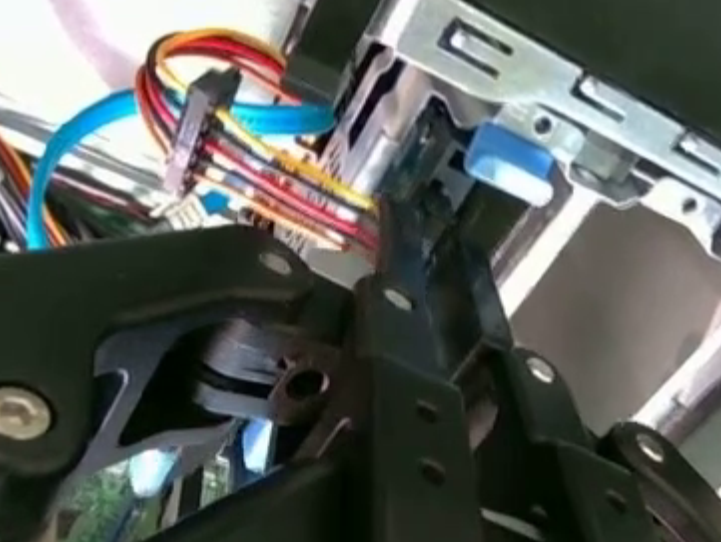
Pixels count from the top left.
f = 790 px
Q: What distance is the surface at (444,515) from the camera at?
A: 0.077 m
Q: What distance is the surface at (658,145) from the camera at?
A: 0.136 m
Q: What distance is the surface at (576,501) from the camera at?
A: 0.090 m
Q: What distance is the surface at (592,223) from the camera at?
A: 0.263 m
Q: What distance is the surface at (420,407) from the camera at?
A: 0.093 m
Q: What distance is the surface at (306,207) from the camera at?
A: 0.153 m
